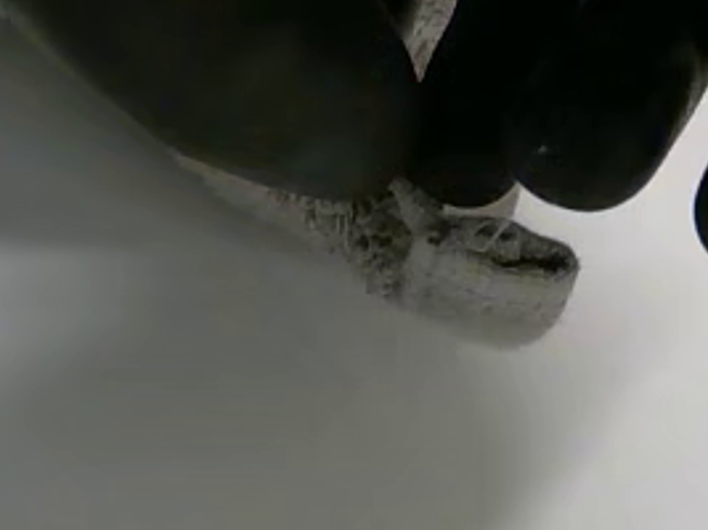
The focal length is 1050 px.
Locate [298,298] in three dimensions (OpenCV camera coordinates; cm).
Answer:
(-1.0, 0.6, 18.6)

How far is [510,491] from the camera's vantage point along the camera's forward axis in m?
0.184

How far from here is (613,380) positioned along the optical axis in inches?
8.58

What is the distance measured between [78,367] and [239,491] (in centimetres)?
3.0

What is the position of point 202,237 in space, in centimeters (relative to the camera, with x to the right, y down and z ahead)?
(-2.6, -0.5, 18.5)

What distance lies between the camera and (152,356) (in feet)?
0.539

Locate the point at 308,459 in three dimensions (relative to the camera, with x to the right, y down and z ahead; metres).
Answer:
(-0.007, 0.031, 0.166)

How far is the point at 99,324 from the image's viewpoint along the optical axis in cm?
16.3

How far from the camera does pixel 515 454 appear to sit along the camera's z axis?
0.190 metres

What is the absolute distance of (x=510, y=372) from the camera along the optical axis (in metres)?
0.203

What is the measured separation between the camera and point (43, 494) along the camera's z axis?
5.61 inches

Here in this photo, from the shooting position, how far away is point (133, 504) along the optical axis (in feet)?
0.483

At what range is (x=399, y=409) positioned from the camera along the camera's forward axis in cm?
18.2

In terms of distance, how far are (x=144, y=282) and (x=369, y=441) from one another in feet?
0.148
